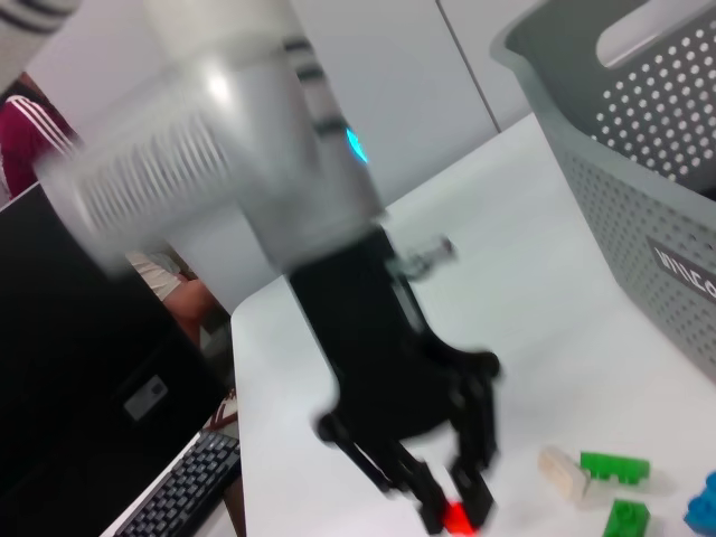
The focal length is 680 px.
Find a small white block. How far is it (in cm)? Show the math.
Location: (561, 470)
Edges: (553, 482), (573, 462)
Span in the image = √((573 - 553)² + (482 - 462)²) = 28 px
True span ≈ 1.6 cm
Depth = focal length · true span / span in the image = 680 · 1.6 / 28 = 38.9 cm
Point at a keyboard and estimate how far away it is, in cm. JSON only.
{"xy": [187, 495], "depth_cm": 85.4}
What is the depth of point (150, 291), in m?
0.76
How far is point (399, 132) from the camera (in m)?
0.76
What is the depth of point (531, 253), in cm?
55.0
